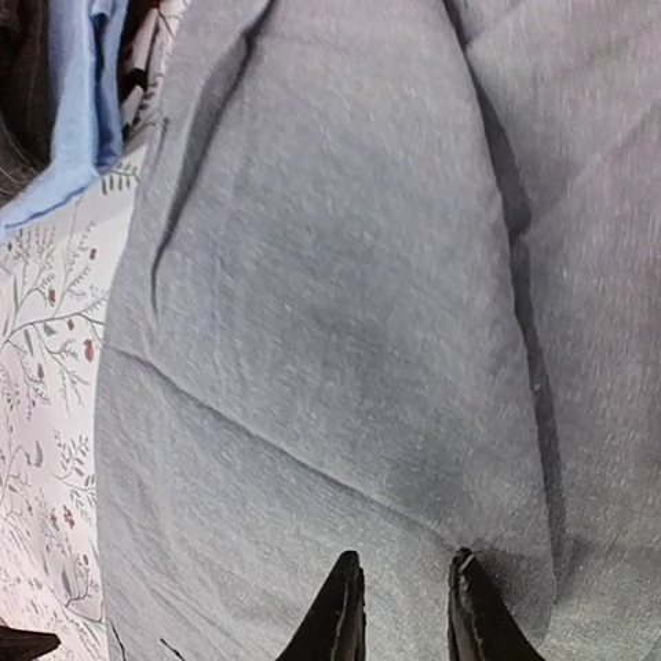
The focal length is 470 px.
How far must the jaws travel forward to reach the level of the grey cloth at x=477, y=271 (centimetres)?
About 3.6cm

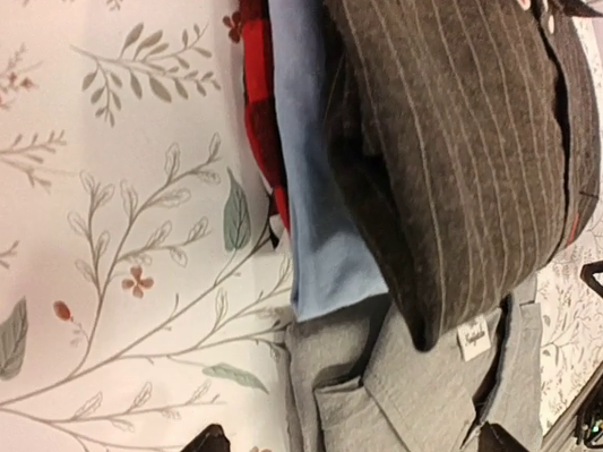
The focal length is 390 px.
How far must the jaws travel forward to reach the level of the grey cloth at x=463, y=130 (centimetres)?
About 6.9cm

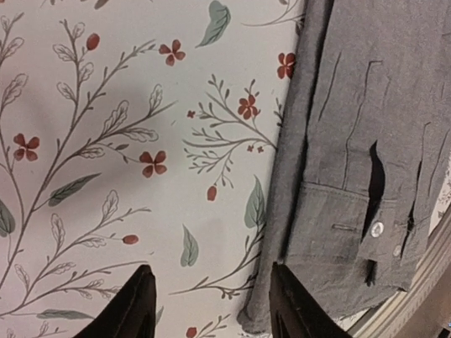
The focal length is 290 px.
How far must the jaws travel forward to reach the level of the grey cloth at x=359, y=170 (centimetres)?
About 8.4cm

